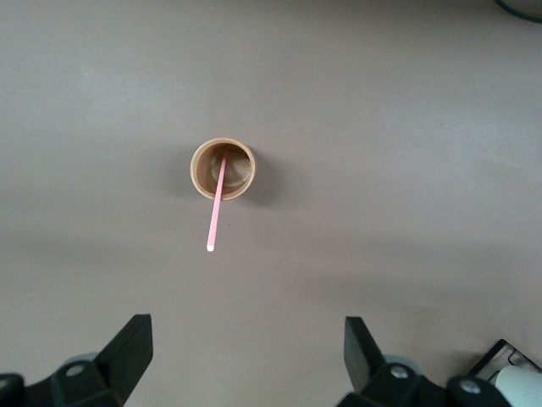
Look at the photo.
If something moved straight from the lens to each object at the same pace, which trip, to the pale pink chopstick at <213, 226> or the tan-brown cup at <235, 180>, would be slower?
The tan-brown cup.
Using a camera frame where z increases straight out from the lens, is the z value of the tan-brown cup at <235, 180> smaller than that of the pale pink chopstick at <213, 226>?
No.
